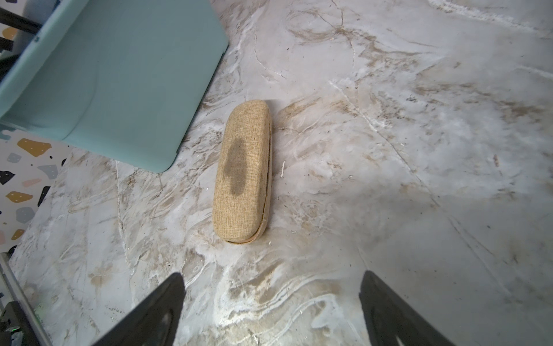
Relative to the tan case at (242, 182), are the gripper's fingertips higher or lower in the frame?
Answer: In the frame, the gripper's fingertips appear lower than the tan case at (242, 182).
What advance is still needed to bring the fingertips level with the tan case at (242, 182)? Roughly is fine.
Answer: The tan case at (242, 182): 11 cm.
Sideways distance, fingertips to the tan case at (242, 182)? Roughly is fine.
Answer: Around 3 cm to the left.
